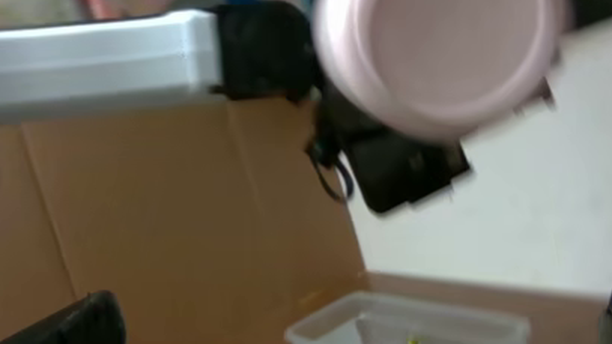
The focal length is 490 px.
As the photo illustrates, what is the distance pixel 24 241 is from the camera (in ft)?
3.018

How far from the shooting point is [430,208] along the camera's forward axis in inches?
38.86

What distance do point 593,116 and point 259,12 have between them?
538 mm

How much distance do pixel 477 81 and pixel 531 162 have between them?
0.714 meters

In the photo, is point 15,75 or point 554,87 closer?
point 15,75

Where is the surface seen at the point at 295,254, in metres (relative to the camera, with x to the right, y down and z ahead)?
(-0.021, 0.193, 1.164)

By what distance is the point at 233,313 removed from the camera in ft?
3.543

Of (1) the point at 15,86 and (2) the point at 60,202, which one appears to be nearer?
(1) the point at 15,86

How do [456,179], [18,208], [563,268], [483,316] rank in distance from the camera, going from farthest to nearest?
[18,208]
[563,268]
[483,316]
[456,179]

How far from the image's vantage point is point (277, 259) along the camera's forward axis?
1.141 metres

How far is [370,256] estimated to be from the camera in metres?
1.230

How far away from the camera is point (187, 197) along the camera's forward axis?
105.4 cm

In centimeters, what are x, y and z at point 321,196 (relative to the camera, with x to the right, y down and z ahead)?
(4.0, 5.8, 121.0)

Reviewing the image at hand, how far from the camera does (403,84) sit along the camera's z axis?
0.110 m

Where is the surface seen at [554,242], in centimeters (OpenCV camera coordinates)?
(39.8, 11.4, 75.0)

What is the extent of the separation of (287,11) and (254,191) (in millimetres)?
824

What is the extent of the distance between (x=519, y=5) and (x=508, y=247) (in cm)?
80.5

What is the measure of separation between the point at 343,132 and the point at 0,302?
883mm

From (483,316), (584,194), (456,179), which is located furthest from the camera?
(584,194)

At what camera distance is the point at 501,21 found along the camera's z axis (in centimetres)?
11.0

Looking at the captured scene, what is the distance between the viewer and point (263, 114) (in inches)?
45.52

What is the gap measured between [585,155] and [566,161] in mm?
33
